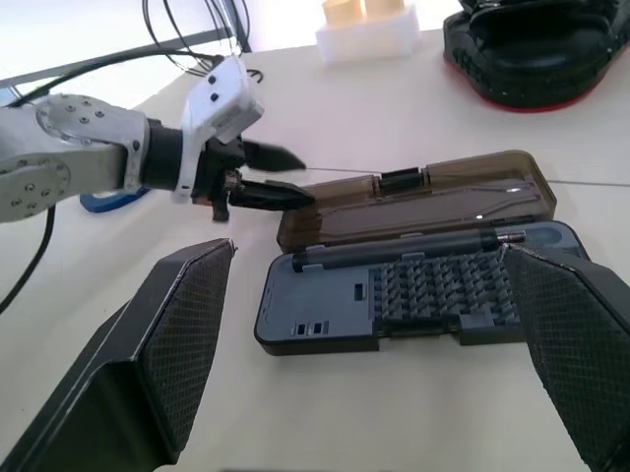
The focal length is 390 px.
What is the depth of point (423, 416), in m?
0.20
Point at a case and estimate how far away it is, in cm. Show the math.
Position in the image: (318, 307)
Edges: (272, 264), (579, 241)
Size in pixels = √((579 − 272)² + (264 − 241)²) = 308 px
Physical size ≈ 20.5 cm
Distance = focal length × physical size / size in pixels = 390 × 20.5 / 308 = 26.0 cm
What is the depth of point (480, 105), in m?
0.42
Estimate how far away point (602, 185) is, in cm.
28.4
